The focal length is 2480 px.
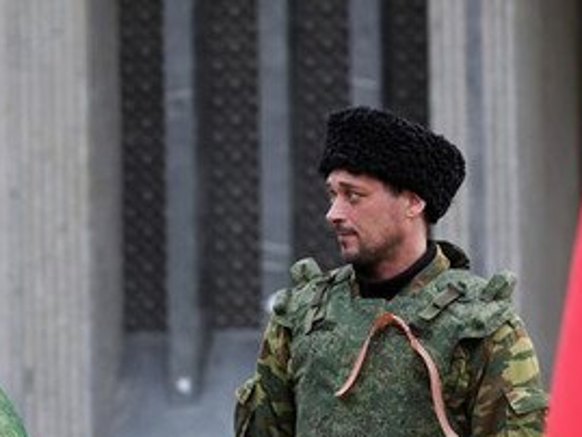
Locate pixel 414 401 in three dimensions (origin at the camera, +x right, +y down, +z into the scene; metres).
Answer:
(0.24, 0.36, 4.89)

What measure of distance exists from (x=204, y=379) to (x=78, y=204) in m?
1.20

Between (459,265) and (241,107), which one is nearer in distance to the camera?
(459,265)

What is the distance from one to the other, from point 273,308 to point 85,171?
28.6 feet

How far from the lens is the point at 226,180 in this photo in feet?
45.5

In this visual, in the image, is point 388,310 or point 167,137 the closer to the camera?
point 388,310

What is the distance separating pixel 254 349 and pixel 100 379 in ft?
2.87

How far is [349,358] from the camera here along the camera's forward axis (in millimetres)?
4928

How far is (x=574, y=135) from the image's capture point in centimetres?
1400

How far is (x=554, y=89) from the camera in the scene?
13.6 metres

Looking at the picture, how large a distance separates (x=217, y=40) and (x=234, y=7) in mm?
206

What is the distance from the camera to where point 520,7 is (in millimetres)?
13055

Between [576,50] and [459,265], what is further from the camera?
[576,50]

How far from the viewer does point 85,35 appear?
1380 centimetres

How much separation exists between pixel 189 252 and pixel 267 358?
8.80 metres

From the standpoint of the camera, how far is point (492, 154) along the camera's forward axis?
1294 cm

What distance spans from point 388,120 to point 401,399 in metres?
0.56

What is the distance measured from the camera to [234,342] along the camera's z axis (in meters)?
13.9

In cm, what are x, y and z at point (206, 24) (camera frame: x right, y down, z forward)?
(-47, -107, 1383)

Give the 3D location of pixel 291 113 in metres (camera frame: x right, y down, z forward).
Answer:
(0.00, -0.58, 13.67)

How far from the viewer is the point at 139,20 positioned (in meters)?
14.0
